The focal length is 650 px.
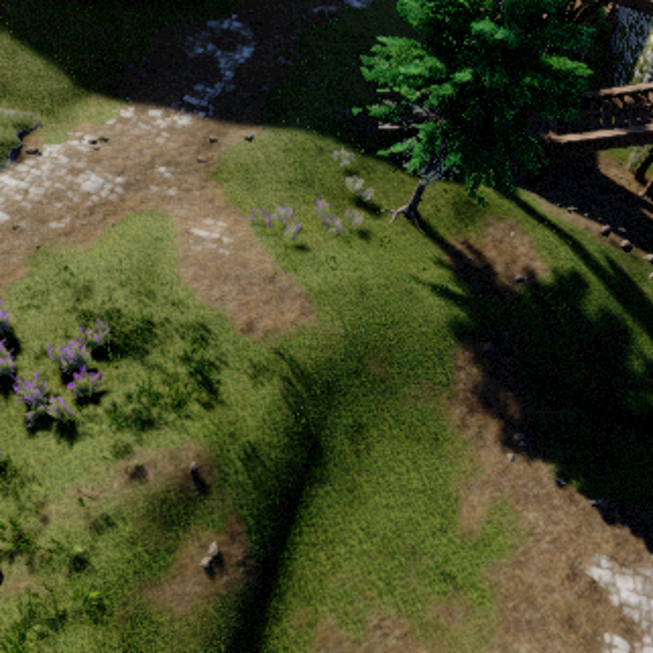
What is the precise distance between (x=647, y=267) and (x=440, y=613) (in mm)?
12854

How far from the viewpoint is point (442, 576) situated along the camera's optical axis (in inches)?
525

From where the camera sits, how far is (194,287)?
1595cm

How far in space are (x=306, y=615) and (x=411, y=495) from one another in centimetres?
341

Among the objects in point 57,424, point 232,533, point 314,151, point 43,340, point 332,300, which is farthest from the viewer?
point 314,151

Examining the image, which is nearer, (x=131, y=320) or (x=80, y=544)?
(x=80, y=544)

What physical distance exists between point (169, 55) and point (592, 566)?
19965 millimetres

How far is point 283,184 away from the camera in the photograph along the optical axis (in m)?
19.7

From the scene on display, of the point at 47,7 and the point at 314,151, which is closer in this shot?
the point at 314,151

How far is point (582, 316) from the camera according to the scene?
17939 mm

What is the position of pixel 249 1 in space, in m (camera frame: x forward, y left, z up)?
(23.54, 2.79, 12.03)

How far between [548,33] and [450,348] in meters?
7.72

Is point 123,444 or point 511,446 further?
point 511,446

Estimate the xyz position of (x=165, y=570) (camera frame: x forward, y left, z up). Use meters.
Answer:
(11.47, 2.66, -4.08)

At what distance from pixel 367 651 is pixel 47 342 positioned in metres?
9.16

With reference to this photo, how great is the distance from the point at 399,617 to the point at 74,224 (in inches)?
499

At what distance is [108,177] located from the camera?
1902 centimetres

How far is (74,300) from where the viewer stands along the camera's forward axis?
15622 millimetres

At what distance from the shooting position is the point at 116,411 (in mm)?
13187

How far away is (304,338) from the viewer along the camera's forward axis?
15.6m

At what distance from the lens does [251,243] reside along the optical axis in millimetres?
17528

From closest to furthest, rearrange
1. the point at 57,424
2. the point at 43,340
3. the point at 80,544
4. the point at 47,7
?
1. the point at 80,544
2. the point at 57,424
3. the point at 43,340
4. the point at 47,7

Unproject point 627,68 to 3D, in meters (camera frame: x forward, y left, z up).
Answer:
(29.76, -14.56, 12.49)
